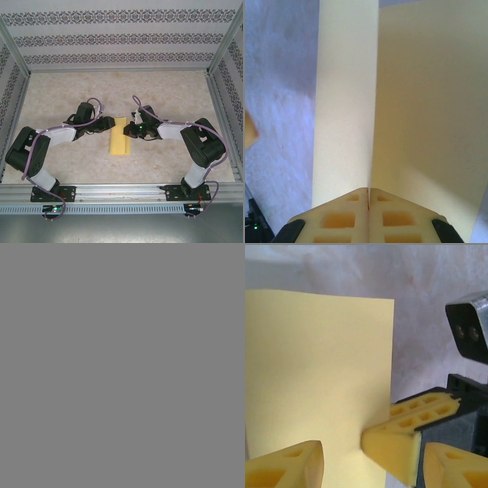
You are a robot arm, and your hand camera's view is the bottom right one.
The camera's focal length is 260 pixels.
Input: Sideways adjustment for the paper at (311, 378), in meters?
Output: left 0.032 m
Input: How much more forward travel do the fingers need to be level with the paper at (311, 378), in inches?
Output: 1.8 in
